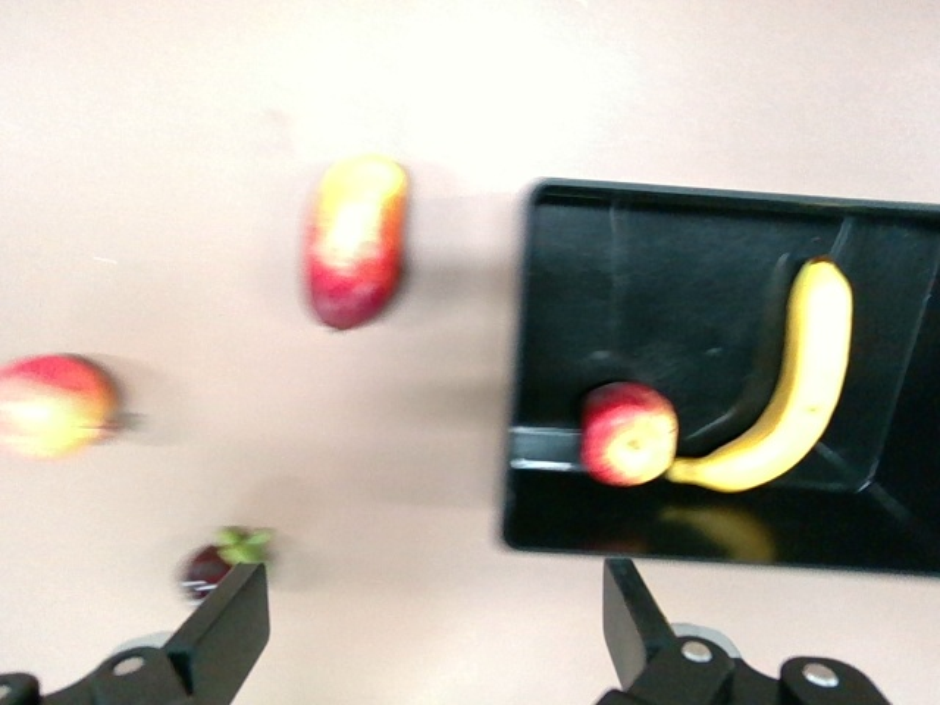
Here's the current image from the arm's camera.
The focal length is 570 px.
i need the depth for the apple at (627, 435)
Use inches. 15.7 in
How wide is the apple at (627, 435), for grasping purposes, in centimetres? 6.9 cm
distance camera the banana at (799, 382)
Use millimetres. 406 mm
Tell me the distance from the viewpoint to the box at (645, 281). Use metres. 0.419 m
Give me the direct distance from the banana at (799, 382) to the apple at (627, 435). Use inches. 5.2 in
